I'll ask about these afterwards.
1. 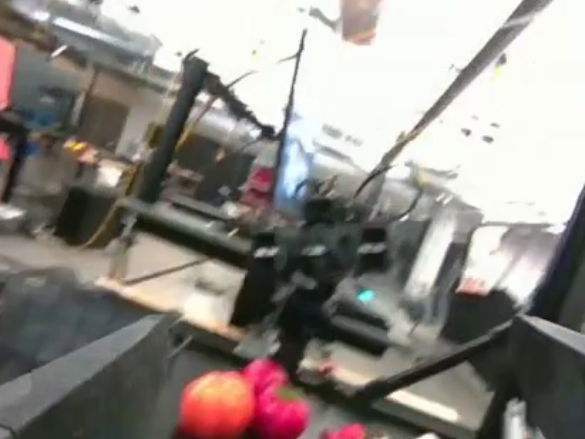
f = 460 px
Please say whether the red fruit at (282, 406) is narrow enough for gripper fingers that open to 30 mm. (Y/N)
N
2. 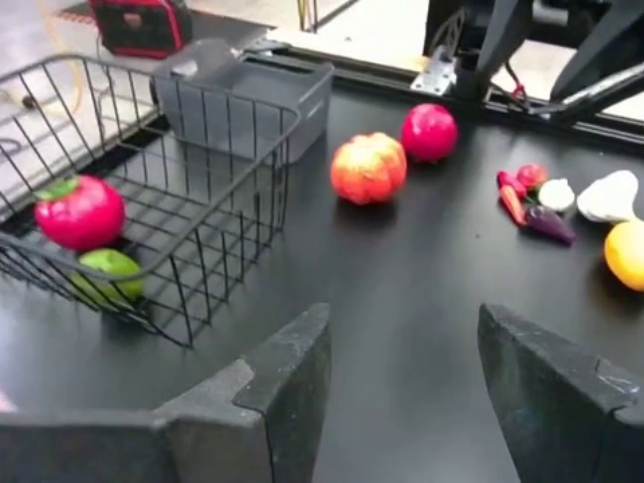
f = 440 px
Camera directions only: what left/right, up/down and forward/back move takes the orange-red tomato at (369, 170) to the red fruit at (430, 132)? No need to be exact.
Right: 73 mm, up: 58 mm, forward: 72 mm
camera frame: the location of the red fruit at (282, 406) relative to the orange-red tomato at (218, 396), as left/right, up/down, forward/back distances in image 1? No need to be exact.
Right: 67 mm, down: 25 mm, forward: 43 mm
